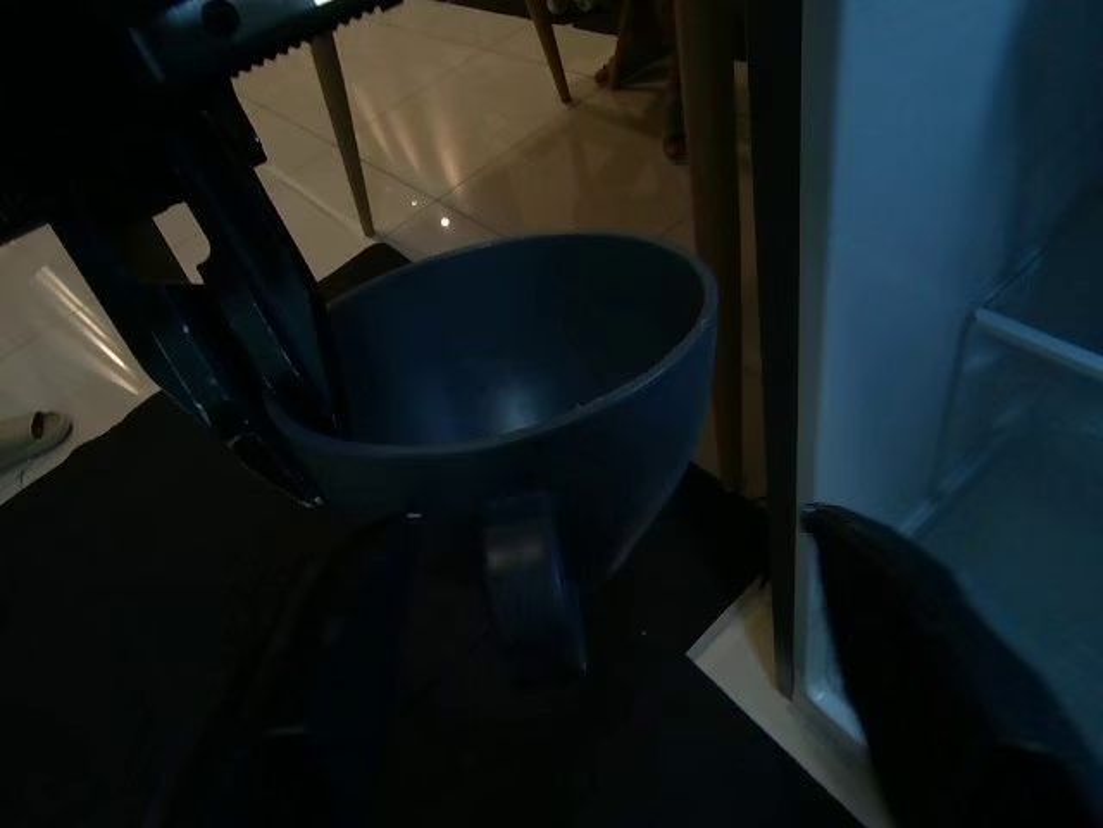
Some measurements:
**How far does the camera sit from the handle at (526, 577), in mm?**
about 94 millimetres

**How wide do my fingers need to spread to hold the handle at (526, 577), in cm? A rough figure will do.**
about 1 centimetre

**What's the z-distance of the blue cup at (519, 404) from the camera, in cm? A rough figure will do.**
about 19 centimetres

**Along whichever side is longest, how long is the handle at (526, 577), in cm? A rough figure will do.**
about 3 centimetres

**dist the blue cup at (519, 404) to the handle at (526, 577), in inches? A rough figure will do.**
about 4 inches

